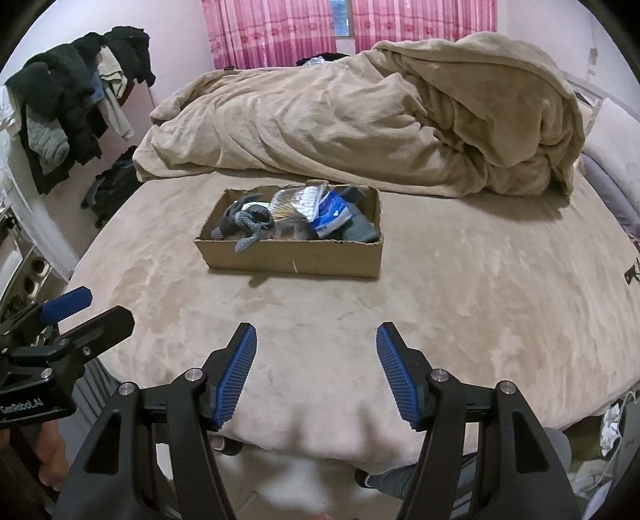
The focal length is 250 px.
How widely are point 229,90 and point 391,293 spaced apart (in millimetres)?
682

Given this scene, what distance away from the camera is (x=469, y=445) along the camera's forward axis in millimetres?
182

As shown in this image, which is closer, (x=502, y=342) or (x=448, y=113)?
(x=502, y=342)

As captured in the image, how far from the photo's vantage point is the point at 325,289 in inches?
12.62

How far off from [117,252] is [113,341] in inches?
18.23

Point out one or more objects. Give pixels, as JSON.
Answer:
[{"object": "rack", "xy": [67, 104]}]

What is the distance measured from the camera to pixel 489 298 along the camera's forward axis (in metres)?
0.29

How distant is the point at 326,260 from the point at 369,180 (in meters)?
0.23

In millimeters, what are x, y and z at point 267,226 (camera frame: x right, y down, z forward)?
(-61, -45, 306)

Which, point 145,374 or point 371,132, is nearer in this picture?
point 145,374

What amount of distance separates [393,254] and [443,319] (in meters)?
0.12

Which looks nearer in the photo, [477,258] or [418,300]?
[418,300]

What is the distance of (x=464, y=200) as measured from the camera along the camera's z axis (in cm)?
43.6

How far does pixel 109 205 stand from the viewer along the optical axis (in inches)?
41.69

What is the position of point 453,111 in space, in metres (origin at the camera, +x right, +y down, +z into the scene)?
(0.264, -0.290, 0.354)

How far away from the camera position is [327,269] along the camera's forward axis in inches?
12.72

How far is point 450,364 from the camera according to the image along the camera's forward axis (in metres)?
0.24

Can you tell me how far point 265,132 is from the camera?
46.9 centimetres
